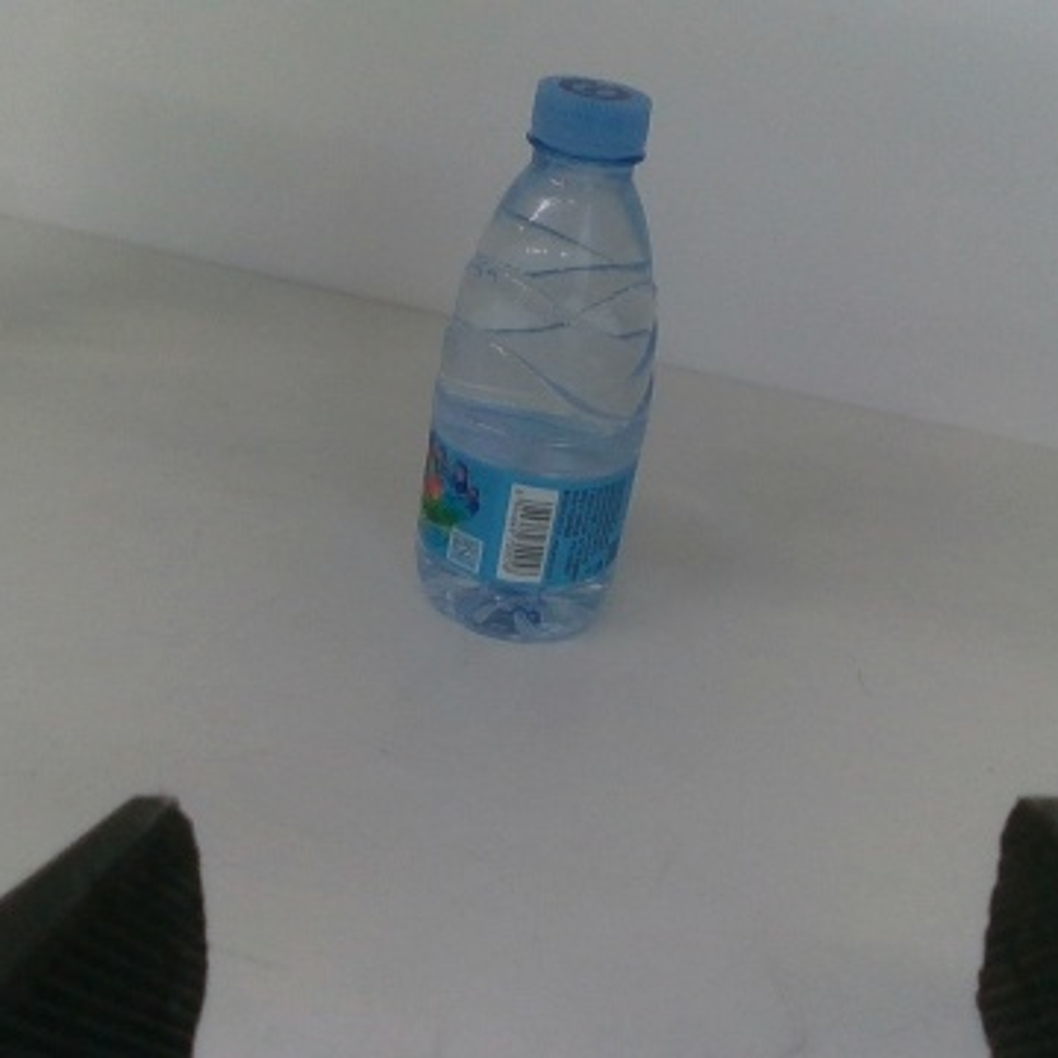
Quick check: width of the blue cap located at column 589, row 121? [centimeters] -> 3 centimeters
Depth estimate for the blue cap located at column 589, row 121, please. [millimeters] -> 350 millimeters
